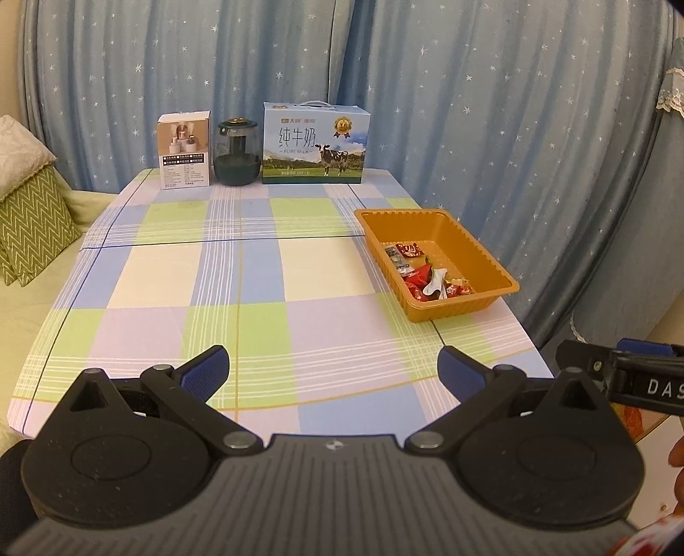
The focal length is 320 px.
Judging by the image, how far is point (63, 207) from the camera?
976mm

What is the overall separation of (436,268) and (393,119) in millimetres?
614

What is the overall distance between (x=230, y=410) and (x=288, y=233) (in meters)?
0.39

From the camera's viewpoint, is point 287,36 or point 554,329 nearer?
point 287,36

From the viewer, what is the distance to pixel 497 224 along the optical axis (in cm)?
120.4

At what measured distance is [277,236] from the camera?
62.6cm

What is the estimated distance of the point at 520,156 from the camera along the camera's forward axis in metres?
1.00

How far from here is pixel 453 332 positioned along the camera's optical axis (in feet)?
1.55

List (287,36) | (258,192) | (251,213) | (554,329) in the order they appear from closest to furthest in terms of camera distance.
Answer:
(251,213), (258,192), (287,36), (554,329)

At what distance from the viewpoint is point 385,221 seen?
2.067 feet

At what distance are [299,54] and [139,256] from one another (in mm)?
715

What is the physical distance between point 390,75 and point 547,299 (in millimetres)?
1261

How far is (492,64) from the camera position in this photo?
778mm

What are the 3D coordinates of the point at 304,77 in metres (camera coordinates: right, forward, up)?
(-0.088, 0.823, 0.572)

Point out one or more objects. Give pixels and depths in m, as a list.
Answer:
- blue milk carton box (315, 143): 0.787 m
- small white box (185, 150): 0.707 m
- dark green jar (237, 152): 0.773 m
- orange plastic tray (456, 251): 0.614 m

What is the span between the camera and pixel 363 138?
0.81m

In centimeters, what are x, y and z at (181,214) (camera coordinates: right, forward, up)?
(-34.3, 65.5, 12.7)
